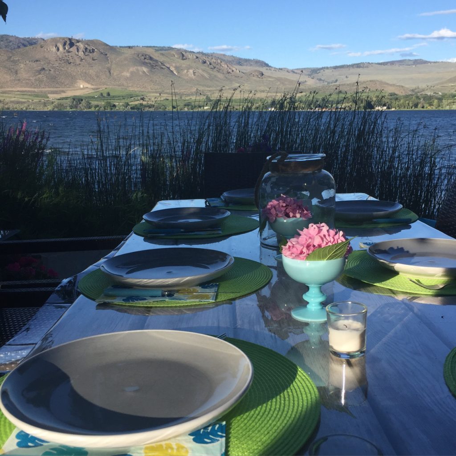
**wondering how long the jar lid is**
0.13 meters

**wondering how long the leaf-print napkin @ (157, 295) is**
0.24 meters

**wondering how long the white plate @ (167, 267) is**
0.29 meters

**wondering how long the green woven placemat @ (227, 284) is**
0.40 meters

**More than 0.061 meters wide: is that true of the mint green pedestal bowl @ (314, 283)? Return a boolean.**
True

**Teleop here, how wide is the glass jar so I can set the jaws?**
0.19 meters

